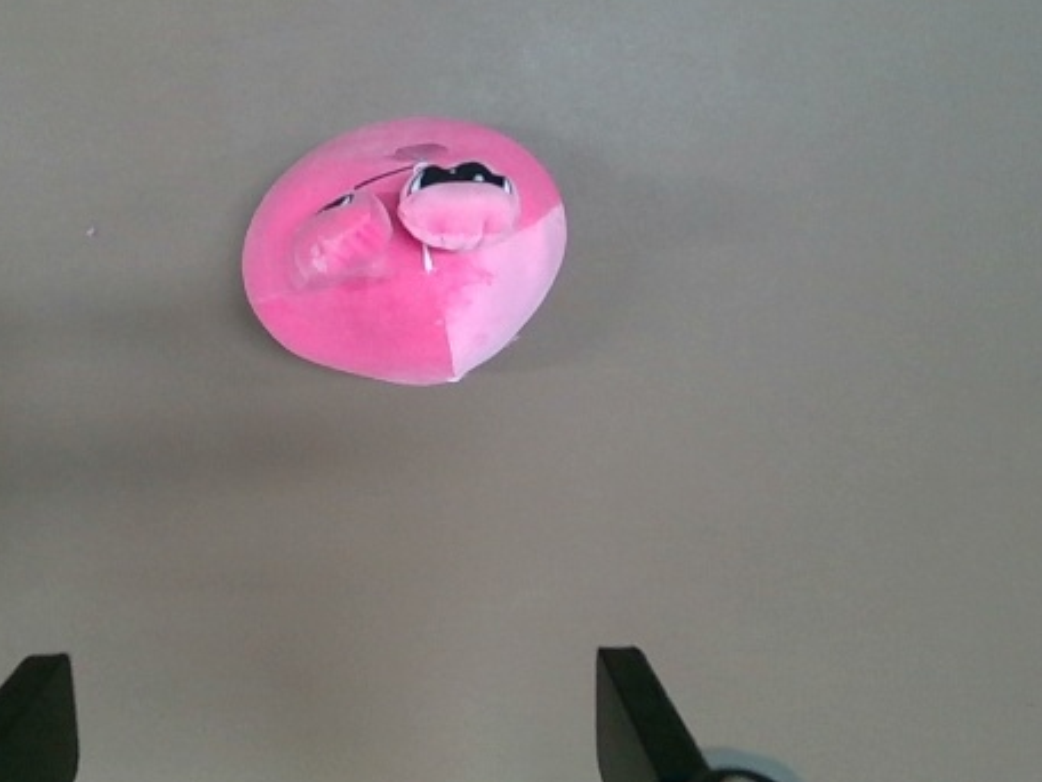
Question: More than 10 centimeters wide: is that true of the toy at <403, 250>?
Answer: yes

